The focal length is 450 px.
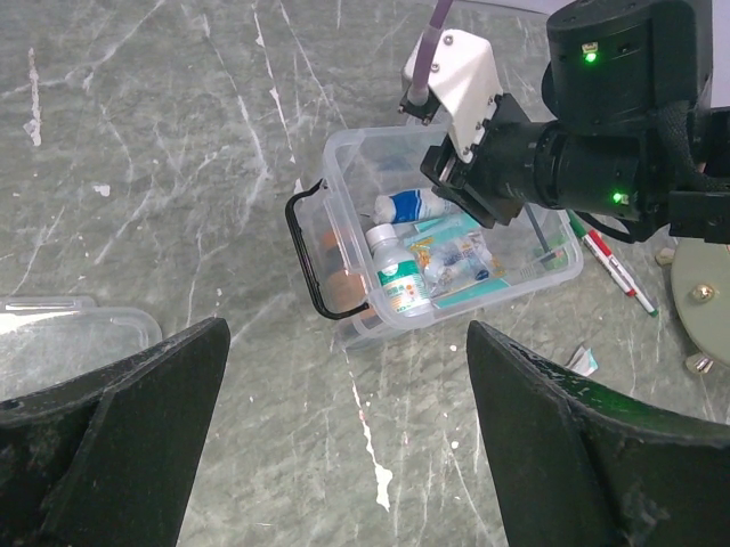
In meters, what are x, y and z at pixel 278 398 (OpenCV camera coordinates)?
(-0.073, 0.105, 0.384)

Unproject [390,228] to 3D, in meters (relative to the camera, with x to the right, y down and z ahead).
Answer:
(0.027, -0.048, 0.443)

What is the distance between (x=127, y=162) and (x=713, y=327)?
26.59 inches

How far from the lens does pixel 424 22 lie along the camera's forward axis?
2.049 feet

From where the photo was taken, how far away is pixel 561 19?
23.1 cm

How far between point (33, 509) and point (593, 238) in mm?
632

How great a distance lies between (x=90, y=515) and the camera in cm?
7.7

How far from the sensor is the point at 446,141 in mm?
313

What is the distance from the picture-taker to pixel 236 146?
451mm

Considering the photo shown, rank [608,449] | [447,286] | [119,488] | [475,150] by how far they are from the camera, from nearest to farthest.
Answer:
[608,449], [119,488], [475,150], [447,286]

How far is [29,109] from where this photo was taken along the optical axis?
38.9cm

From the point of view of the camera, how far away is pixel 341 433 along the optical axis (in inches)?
15.49

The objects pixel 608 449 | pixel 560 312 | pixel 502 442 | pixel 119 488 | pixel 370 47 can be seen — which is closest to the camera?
pixel 608 449

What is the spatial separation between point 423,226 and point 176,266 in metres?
0.241

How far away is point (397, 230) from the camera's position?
47.9 centimetres

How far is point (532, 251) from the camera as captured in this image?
18.85 inches

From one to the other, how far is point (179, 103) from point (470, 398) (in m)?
0.417

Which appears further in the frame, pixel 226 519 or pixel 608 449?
pixel 226 519

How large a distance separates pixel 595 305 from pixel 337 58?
444 mm

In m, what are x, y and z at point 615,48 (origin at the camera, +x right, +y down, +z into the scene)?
(0.124, -0.112, 0.217)

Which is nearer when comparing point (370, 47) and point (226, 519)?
point (226, 519)

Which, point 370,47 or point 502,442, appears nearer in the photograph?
point 502,442

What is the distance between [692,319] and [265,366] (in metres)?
0.531
